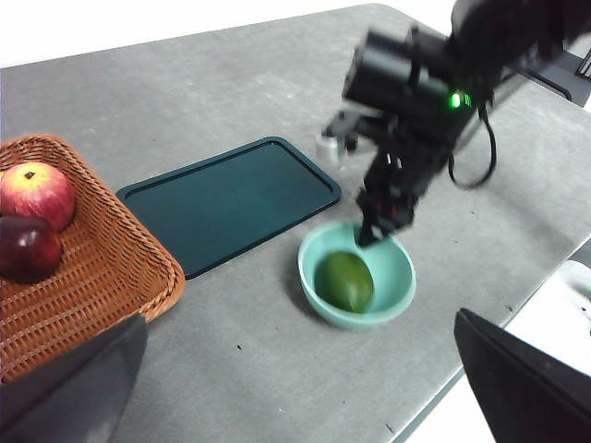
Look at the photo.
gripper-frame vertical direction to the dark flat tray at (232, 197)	Down.
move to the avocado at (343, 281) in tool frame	Right: 4.2 centimeters, then down: 13.9 centimeters, then forward: 28.0 centimeters.
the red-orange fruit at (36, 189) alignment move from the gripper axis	Left: 26.5 centimeters, then down: 4.5 centimeters.
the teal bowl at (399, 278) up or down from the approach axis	Down.
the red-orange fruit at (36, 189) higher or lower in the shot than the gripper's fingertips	Higher.
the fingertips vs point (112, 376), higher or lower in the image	Higher.
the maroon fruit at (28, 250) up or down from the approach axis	Down.
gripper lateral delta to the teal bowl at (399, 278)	Right: 10.3 centimeters.
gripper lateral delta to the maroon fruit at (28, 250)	Left: 25.3 centimeters.
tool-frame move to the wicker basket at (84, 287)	Left: 22.0 centimeters, then down: 13.9 centimeters, then forward: 26.9 centimeters.
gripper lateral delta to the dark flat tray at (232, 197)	Left: 9.4 centimeters.
